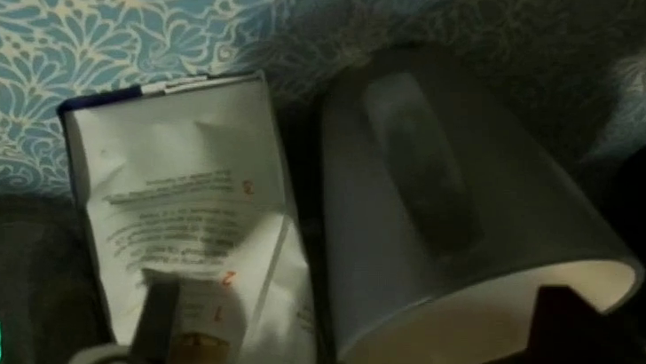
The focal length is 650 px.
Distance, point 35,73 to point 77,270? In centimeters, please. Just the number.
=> 8.4
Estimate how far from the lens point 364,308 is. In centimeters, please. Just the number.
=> 18.8
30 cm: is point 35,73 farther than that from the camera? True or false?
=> False.
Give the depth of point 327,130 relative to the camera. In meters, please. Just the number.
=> 0.235
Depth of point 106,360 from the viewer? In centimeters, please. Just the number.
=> 11.0
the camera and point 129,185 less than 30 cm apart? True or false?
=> True.
